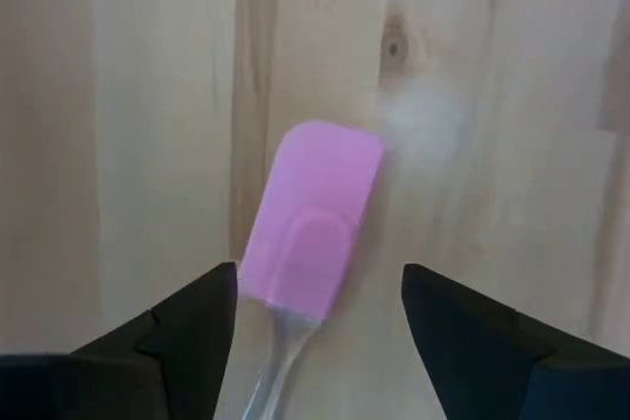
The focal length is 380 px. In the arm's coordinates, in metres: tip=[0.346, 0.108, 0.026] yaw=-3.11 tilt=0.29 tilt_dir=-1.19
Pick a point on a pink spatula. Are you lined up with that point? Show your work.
Pink spatula: pixel (312, 216)
Where the gripper would land: (322, 268)
Gap right in the picture ≈ -0.002 m
Gap up in the picture ≈ 0.017 m
Picture right, in the arm's axes = (cos(yaw), sin(yaw)) = (cos(-3.11), sin(-3.11)) = (-1.000, -0.032)
Picture up, in the arm's axes = (-sin(yaw), cos(yaw)) = (0.032, -1.000)
Move = gap right * picture right + gap up * picture up = -0.002 * (-1.000, -0.032) + 0.017 * (0.032, -1.000) = (0.003, -0.017) m
New position = tip + move = (0.346, 0.108) + (0.003, -0.017) = (0.349, 0.091) m
Length of the move = sqrt(0.003^2 + (-0.017)^2) = 0.017 m
Lined up (within 0.02 m)? 0.017 < 0.02, so yes
